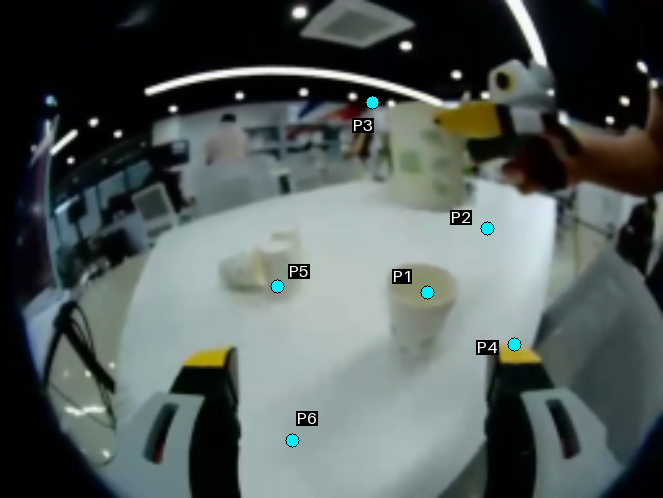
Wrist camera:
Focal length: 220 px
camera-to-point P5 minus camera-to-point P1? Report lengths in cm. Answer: 11.3
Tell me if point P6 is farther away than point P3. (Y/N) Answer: N
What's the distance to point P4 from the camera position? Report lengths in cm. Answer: 22.0
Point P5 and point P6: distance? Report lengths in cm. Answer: 23.2
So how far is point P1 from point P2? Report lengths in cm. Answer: 52.2
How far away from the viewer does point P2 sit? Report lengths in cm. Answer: 59.7
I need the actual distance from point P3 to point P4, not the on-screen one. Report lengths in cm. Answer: 708.4
